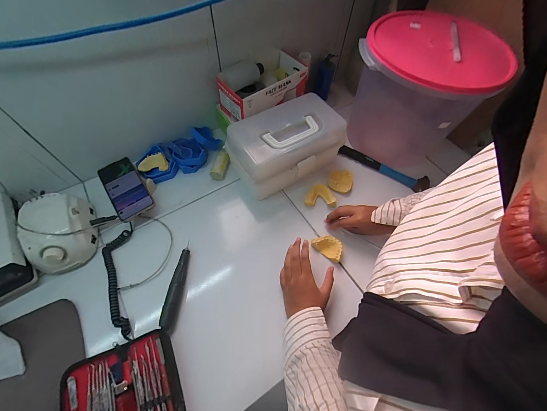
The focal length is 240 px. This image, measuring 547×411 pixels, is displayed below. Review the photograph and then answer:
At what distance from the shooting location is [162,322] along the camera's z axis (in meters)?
0.422

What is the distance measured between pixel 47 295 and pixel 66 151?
0.300 meters

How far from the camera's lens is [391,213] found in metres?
0.472

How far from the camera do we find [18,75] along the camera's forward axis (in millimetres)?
390

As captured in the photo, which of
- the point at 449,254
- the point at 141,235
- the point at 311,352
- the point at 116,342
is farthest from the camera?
the point at 141,235

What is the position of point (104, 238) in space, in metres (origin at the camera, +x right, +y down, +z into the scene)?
(-0.368, 0.072, 0.526)

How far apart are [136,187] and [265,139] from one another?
304mm

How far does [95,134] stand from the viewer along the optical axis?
0.587 metres

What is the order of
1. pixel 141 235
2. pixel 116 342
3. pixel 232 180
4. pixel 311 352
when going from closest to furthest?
1. pixel 311 352
2. pixel 116 342
3. pixel 141 235
4. pixel 232 180

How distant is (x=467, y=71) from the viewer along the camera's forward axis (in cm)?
46.3

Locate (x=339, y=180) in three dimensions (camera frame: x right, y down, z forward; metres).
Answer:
(0.164, -0.062, 0.598)

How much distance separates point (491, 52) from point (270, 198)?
52.7cm

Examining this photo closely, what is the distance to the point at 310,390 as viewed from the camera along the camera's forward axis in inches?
12.46

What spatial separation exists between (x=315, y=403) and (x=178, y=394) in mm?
218

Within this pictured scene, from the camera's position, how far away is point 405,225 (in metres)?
0.285

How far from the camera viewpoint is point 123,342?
0.423 m

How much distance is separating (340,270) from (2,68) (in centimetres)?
66.6

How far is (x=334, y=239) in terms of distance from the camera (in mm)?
515

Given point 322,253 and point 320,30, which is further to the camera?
point 320,30

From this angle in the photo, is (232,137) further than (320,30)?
No

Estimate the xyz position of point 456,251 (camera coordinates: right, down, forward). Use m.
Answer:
(0.159, 0.040, 0.211)

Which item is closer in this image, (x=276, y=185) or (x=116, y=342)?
(x=116, y=342)

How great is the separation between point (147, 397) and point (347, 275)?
0.402 m
